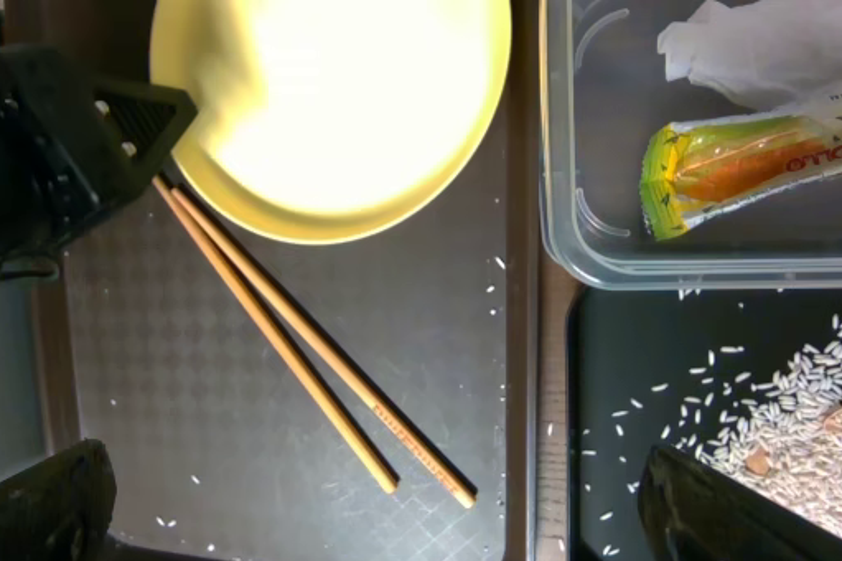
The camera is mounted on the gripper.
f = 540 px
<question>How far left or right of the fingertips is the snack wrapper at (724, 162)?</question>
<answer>My estimate is 14.5 centimeters to the right.</answer>
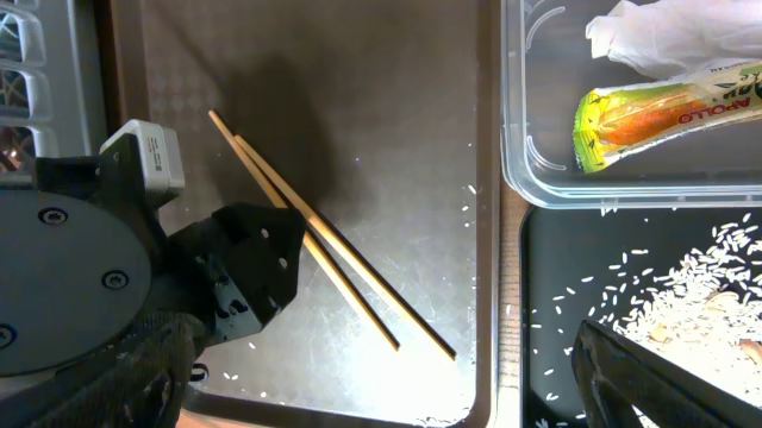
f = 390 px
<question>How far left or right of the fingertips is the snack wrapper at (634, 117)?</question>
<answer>My estimate is 14.5 centimeters to the right.</answer>
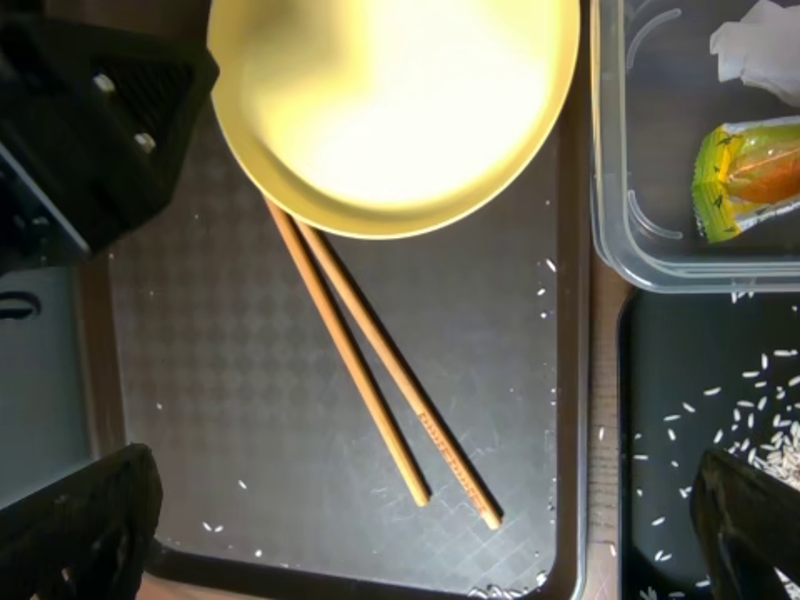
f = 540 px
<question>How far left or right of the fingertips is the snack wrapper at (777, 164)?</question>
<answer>My estimate is 14.5 centimeters to the right.</answer>
